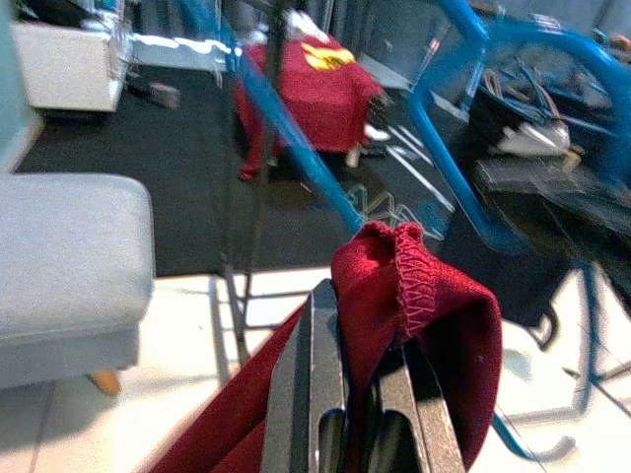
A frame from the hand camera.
Seen from the camera, the spot at 22,197 lies at a depth of 35.8 in.
Measured from the camera, the farther of the spot at 334,323 and the spot at 61,421 is the spot at 61,421.
From the lens, the spot at 43,320 is about 26.7 in away.
Between the spot at 314,400 and the spot at 30,254, the one more in the foreground is the spot at 314,400.
The camera sees the spot at 44,271 at a depth of 29.3 in.
